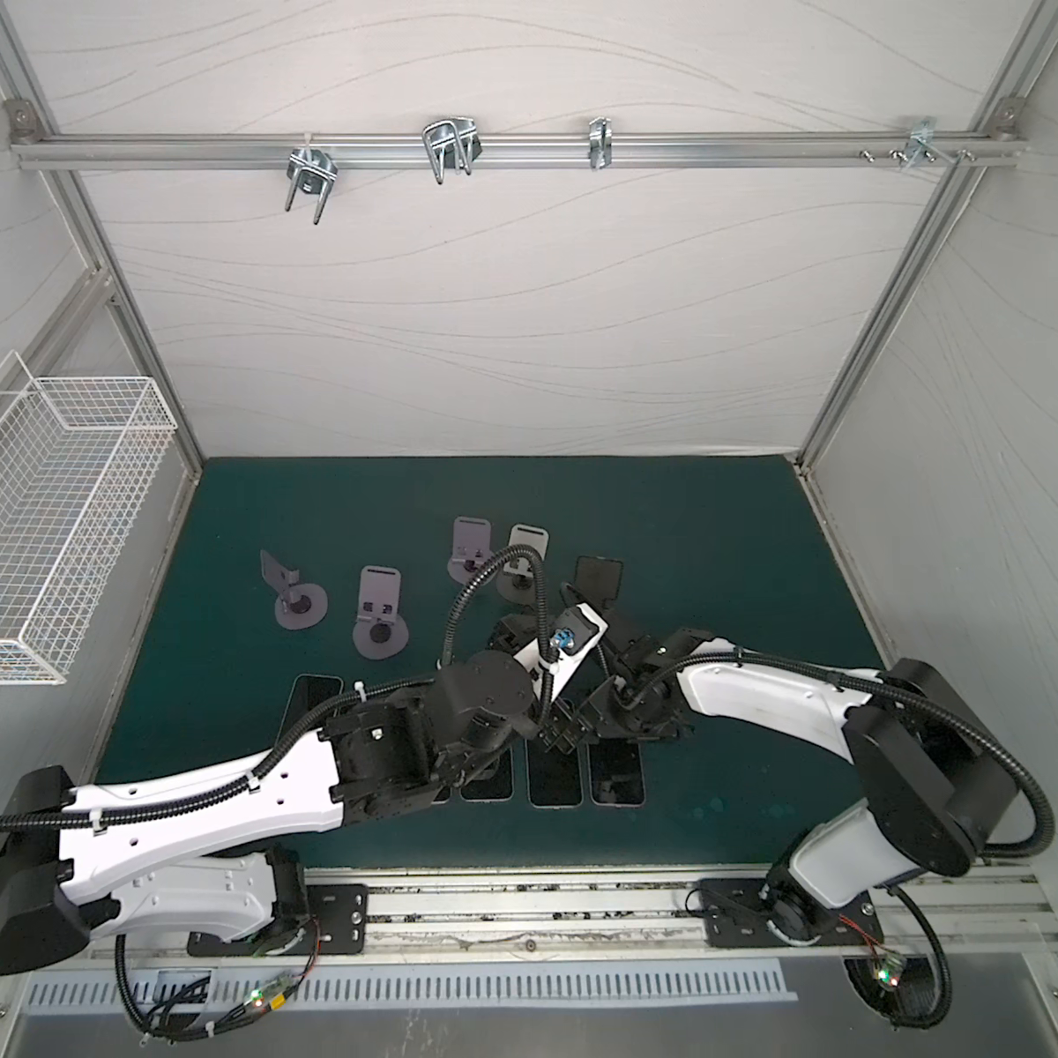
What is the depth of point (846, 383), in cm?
112.1
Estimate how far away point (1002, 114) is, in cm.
79.4
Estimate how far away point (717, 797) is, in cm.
84.6
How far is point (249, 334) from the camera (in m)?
1.046
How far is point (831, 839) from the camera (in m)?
0.591
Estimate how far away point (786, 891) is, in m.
0.668
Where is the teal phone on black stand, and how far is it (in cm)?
(552, 786), 85.0 cm
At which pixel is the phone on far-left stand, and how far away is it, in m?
(497, 786), 0.842 m
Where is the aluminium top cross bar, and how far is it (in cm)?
(887, 148), 81.6 cm
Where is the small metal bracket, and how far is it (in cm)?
(600, 147), 80.0 cm
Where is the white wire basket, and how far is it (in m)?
(6, 560), 0.698 m
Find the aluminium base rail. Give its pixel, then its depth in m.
(997, 919), 0.756 m
